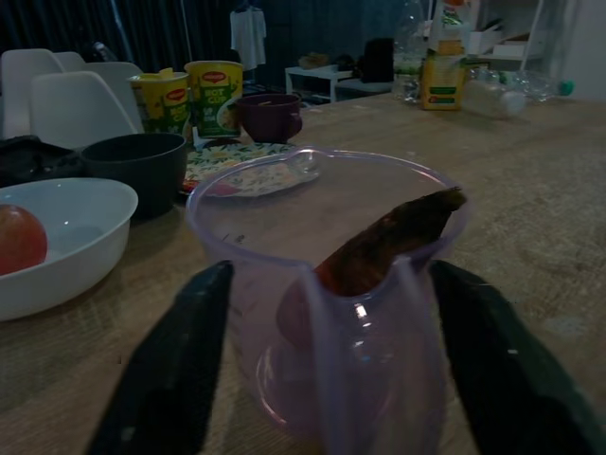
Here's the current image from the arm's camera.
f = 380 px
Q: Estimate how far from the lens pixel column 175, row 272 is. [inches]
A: roughly 11.0 in
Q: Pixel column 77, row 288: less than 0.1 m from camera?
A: nope
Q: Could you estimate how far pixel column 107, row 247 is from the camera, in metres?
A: roughly 0.235 m
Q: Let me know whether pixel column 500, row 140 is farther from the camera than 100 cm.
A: nope
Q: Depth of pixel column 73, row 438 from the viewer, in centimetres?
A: roughly 16.8 cm
